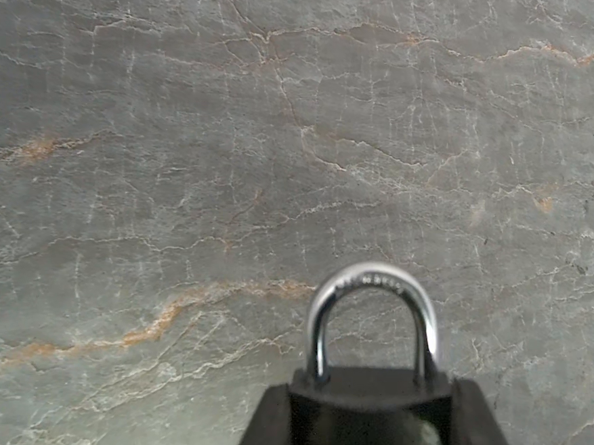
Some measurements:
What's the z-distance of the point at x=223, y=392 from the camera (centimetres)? The camera is 29.3 centimetres from the point at x=223, y=392.
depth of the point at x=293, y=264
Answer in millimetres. It's about 312 millimetres away.
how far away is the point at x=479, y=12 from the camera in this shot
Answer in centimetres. 38.1 centimetres.
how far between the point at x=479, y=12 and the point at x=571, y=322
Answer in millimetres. The distance is about 270 millimetres.
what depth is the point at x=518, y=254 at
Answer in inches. Somewhere near 14.5 inches.
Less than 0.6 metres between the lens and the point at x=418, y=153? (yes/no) yes
